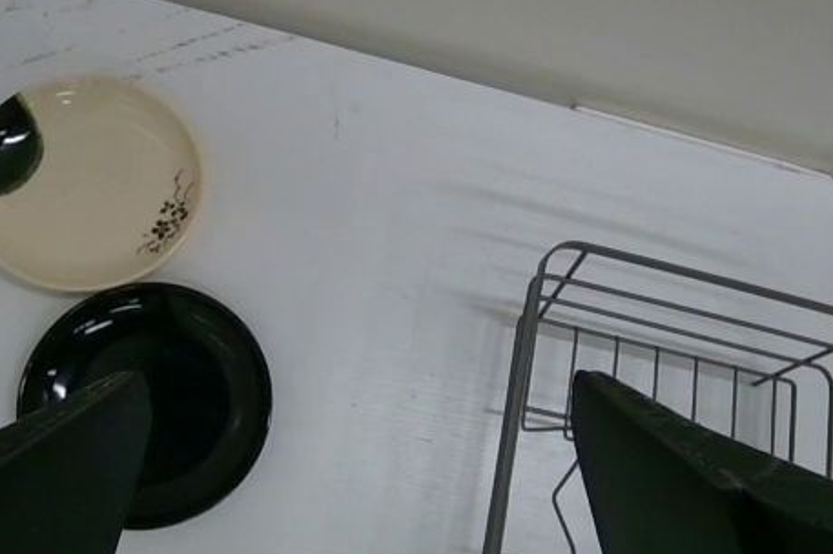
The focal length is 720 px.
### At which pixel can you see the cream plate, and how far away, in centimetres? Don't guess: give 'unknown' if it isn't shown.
<79, 181>, 47 centimeters

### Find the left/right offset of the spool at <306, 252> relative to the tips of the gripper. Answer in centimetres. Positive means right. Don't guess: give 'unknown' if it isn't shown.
unknown

